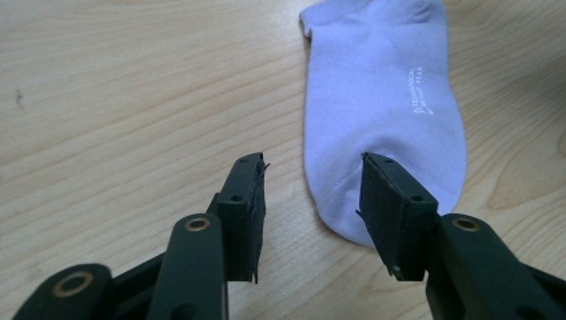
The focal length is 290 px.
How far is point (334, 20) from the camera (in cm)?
18.6
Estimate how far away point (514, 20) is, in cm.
20.1
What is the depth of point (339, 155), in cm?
12.7
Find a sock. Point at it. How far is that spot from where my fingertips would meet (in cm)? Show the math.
Where the fingertips would meet: pixel (307, 179), depth ≈ 11.4 cm
Sock: pixel (382, 106), depth ≈ 15.5 cm
Forward = object depth − fingertip depth = 15.5 − 11.4 = 4.1 cm
Right of the fingertips ≈ 4.4 cm
Down from the fingertips ≈ -3.7 cm
Distance = √(forward² + right² + down²) = √(4.1² + 4.4² + (-3.7)²) = 7.1 cm
